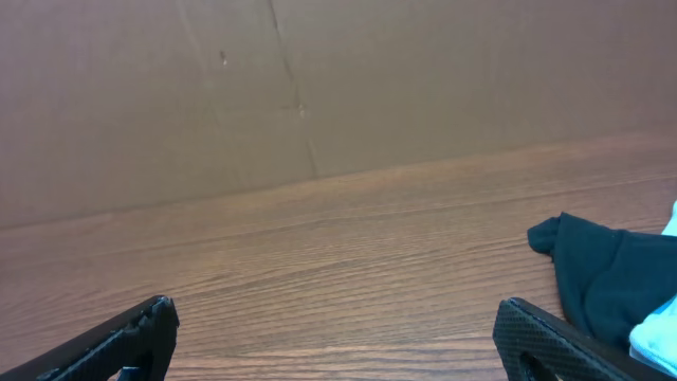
Which way to the black garment at column 603, row 282 from the tool tip, left or right?
=> Right
How far forward is the black garment at column 603, row 282, measured from the fingertips along where the gripper points?
=> 0.14 m
